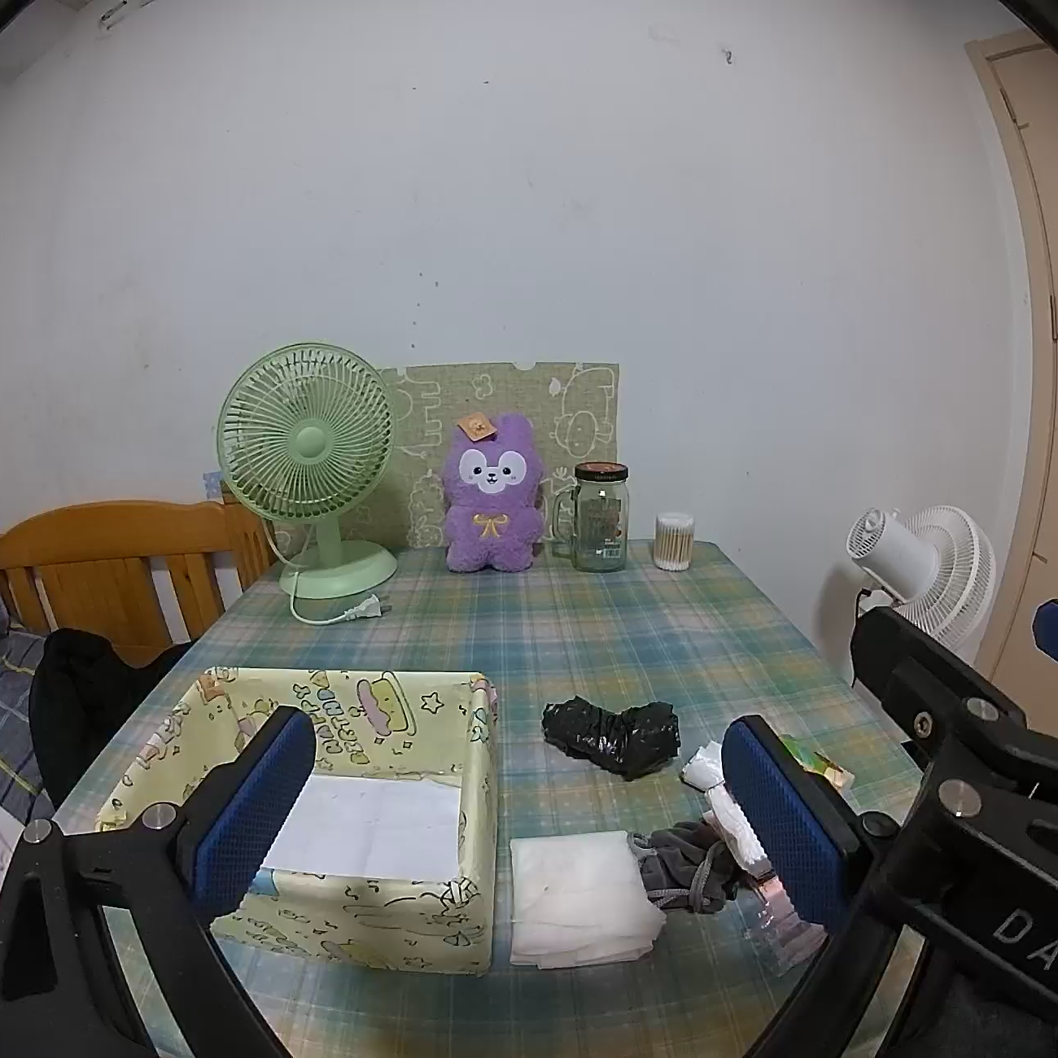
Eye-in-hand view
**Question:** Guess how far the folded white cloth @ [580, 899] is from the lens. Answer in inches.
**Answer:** Estimated at 8.5in.

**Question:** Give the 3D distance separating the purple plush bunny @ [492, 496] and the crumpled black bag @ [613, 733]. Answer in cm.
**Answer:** Roughly 39.6cm.

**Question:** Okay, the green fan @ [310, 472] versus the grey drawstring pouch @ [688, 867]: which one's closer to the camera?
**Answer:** The grey drawstring pouch is the nearer one.

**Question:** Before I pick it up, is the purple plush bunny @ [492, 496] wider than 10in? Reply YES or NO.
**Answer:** NO.

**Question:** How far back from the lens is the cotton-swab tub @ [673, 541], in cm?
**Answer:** Depth: 66.5cm.

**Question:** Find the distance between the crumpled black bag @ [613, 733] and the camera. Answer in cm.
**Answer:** Approximately 34.2cm.

